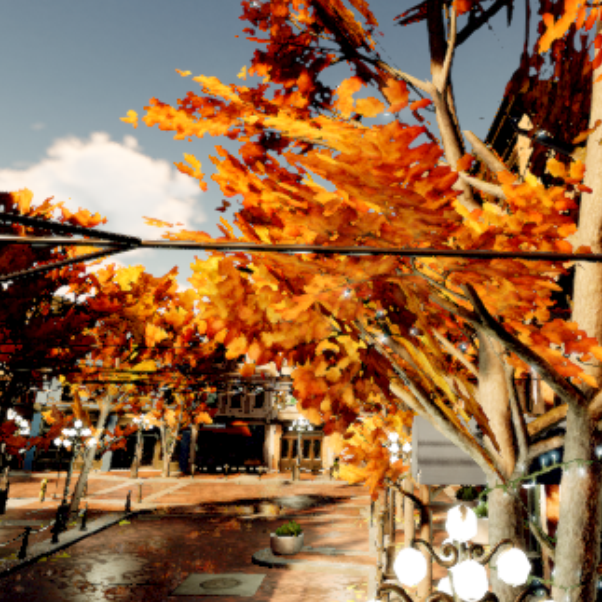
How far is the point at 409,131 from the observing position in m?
2.50

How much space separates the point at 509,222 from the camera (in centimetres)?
326

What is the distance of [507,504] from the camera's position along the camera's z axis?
5757 millimetres

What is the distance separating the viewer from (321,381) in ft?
20.6

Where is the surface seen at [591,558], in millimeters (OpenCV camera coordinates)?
(2306, 1989, 4707)

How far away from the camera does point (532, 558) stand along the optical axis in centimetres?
1533

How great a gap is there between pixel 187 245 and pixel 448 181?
1.39 m

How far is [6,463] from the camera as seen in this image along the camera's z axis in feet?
69.7

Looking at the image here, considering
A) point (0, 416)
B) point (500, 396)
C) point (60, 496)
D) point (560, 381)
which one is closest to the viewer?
point (560, 381)

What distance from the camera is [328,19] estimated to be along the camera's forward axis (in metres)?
7.93

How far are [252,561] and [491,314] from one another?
699 inches

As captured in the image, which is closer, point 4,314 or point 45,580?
point 4,314

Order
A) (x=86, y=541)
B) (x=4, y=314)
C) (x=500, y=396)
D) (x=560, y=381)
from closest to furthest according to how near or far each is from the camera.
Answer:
(x=560, y=381) < (x=500, y=396) < (x=4, y=314) < (x=86, y=541)

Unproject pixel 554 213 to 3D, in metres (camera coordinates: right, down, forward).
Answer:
(1.66, -0.57, 3.63)

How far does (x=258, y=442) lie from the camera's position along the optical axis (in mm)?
44038

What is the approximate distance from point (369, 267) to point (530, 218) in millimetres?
1209

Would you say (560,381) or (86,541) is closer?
(560,381)

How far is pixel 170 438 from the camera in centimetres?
4139

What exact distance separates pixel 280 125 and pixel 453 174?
371cm

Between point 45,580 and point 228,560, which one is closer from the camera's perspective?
point 45,580

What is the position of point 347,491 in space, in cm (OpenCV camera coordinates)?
(299, 1033, 3555)

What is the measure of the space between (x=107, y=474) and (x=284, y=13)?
1557 inches

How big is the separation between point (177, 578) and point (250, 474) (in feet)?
80.2
